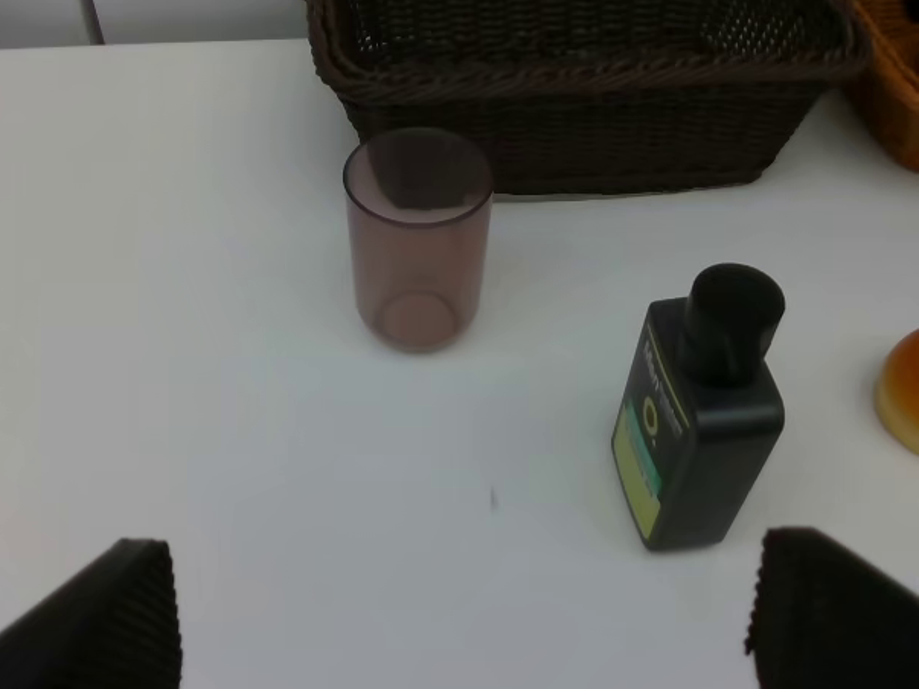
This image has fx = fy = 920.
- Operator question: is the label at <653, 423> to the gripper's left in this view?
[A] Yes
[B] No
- B
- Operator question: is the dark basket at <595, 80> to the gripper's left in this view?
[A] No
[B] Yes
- A
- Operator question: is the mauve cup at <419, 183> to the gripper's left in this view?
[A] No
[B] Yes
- B
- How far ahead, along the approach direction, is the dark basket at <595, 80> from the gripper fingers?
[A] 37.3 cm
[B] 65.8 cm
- A
